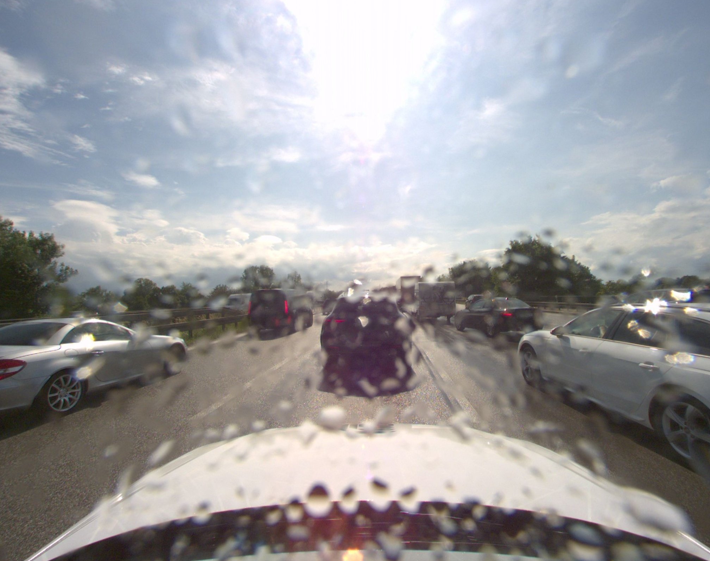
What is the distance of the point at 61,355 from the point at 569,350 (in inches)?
272

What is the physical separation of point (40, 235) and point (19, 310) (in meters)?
8.53

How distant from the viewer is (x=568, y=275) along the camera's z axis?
40.2 meters

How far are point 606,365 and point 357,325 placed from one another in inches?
153

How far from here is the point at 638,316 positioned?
3.71 m

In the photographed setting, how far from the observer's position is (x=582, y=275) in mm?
40789

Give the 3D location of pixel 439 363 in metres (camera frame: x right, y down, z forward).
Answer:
(1.92, 1.85, 7.59)

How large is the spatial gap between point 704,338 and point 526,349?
296cm

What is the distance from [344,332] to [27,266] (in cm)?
3704

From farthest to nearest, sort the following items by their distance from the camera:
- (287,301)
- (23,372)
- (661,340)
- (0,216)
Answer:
1. (0,216)
2. (287,301)
3. (23,372)
4. (661,340)

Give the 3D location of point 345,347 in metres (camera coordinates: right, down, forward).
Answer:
(-0.17, 1.25, 6.37)

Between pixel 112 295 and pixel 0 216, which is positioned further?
pixel 112 295

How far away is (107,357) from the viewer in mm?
5287

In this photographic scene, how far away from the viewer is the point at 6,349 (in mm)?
4281

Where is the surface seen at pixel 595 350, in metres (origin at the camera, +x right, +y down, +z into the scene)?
(2.94, 0.84, 4.07)

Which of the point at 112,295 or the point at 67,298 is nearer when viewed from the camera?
the point at 67,298

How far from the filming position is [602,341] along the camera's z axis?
13.2 feet

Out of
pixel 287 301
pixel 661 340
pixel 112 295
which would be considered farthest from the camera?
pixel 112 295

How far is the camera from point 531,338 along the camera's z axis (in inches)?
221

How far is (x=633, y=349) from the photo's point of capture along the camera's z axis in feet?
11.6

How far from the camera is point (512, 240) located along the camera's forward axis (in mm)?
45087

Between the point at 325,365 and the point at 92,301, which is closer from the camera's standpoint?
the point at 325,365

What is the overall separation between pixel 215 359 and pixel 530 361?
7279 mm
